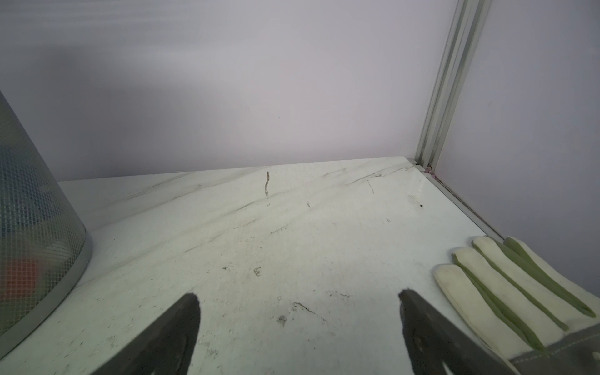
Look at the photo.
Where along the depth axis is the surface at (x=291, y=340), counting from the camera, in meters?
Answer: 0.18
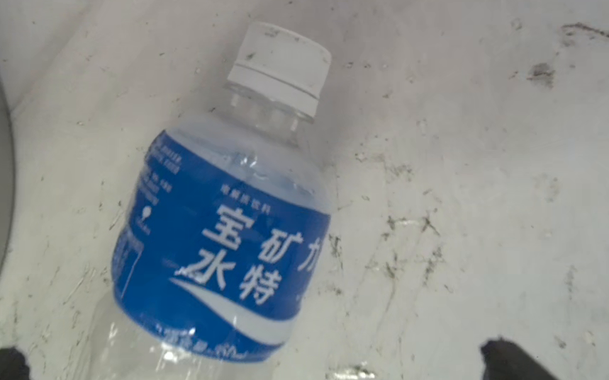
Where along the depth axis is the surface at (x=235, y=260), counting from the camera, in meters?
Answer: 0.14
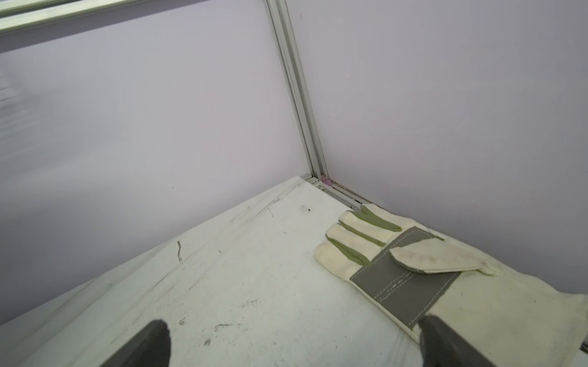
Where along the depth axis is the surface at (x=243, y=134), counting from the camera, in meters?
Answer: 0.55
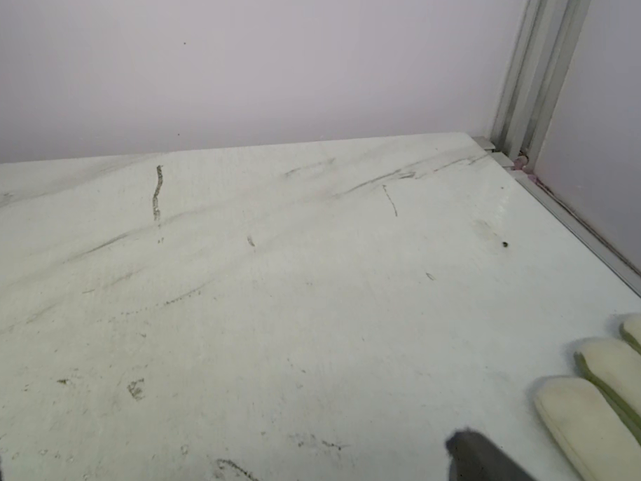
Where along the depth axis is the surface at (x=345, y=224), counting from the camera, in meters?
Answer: 0.34
